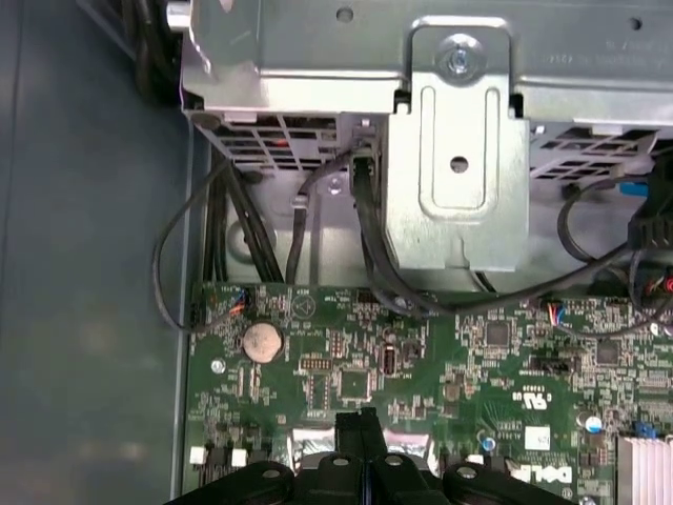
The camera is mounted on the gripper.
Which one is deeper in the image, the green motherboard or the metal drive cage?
The green motherboard
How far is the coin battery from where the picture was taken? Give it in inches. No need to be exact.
8 inches
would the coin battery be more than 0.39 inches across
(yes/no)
Yes
